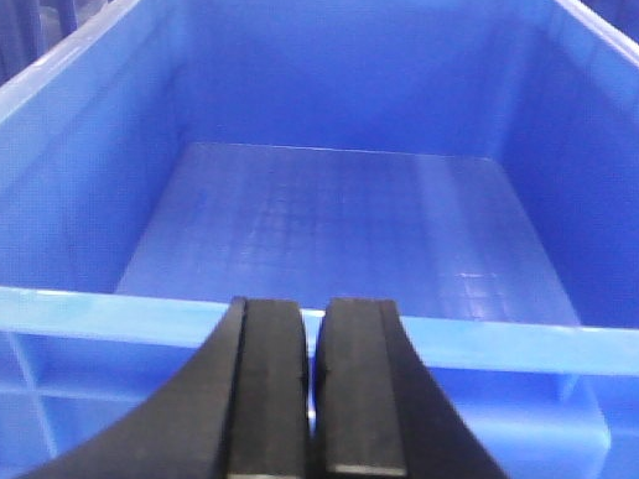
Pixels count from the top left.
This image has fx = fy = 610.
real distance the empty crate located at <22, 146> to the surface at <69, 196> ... 0.053 m
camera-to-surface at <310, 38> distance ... 0.512 m
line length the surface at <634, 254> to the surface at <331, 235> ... 0.200 m
